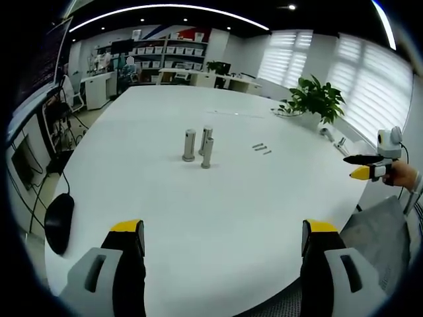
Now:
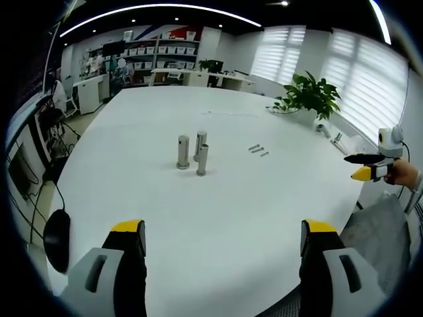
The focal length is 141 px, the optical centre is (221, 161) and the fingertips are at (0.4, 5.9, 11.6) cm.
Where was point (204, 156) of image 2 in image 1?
[209, 150]
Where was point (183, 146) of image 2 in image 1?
[189, 140]
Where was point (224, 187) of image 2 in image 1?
[227, 180]
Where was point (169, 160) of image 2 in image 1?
[175, 152]
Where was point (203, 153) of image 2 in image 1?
[208, 146]
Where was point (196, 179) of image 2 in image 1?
[201, 172]
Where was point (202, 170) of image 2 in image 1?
[207, 163]
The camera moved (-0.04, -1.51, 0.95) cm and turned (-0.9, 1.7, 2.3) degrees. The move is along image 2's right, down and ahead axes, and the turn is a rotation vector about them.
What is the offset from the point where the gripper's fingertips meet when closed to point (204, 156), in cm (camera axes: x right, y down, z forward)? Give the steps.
Same point in image 1: (209, 150)
Lens distortion: small
Corrected for the turn = (209, 150) rotated by (0.9, -1.7, -2.3) degrees = (204, 148)
Shift in y = 148 − 156 = -8 px, too small to triangulate
Depth by eye ≈ 24.3 cm
Right of the camera = (x − centre x) × depth / focal length = (204 − 221) × 24.3 / 141 = -2.9 cm
Down from the camera = (y − centre y) × depth / focal length = (156 − 161) × 24.3 / 141 = -0.9 cm
Offset = (right, down, depth) − fingertips = (-2.9, -0.9, 24.3) − (0.4, 5.9, 11.6) = (-3.3, -6.8, 12.7) cm
Between the fingers? no
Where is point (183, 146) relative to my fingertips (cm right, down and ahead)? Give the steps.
Same point in image 1: (189, 140)
Lens distortion: small
Corrected for the turn = (189, 140) rotated by (0.9, -1.7, -2.3) degrees = (184, 139)
Shift in y = 139 − 146 = -7 px, too small to triangulate
Depth by eye ≈ 24.5 cm
Right of the camera = (x − centre x) × depth / focal length = (183 − 221) × 24.5 / 141 = -6.6 cm
Down from the camera = (y − centre y) × depth / focal length = (146 − 161) × 24.5 / 141 = -2.6 cm
Offset = (right, down, depth) − fingertips = (-6.6, -2.6, 24.5) − (0.4, 5.9, 11.6) = (-7.0, -8.5, 12.9) cm
Between the fingers? no
